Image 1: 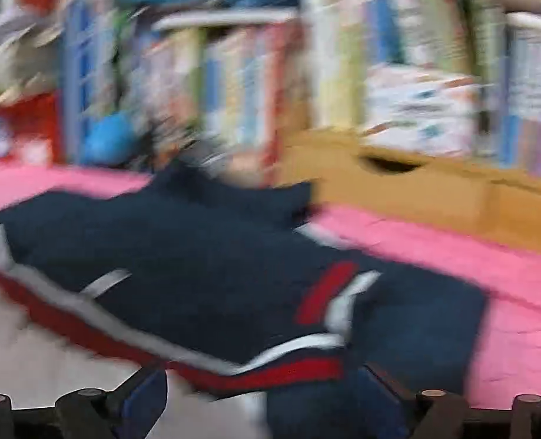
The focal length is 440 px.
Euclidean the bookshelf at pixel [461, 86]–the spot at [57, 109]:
55.7 cm
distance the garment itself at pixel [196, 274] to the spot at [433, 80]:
32.2 cm
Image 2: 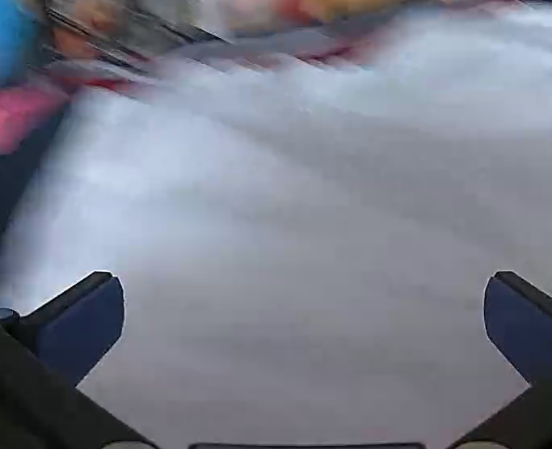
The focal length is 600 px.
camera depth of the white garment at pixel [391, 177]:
23.1 cm
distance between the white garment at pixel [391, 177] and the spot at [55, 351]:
15.6 cm
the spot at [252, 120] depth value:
26.5 cm
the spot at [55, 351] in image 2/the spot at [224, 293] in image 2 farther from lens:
the spot at [224, 293] in image 2
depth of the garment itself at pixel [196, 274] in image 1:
31.6 cm
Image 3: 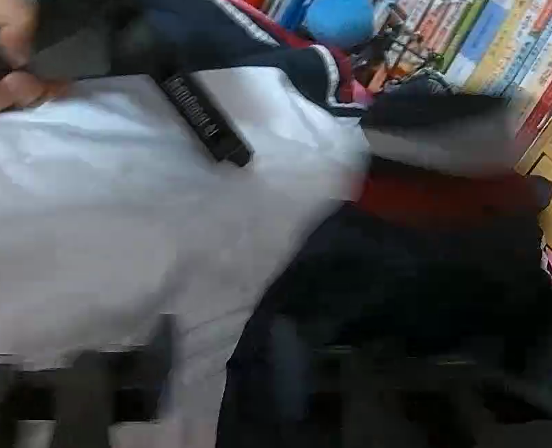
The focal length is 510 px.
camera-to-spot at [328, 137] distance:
39.1 cm
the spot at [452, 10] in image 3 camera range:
51.4 cm
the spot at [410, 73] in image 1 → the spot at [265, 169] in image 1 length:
21.0 cm
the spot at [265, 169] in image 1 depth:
54.6 cm
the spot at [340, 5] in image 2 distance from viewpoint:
44.8 cm
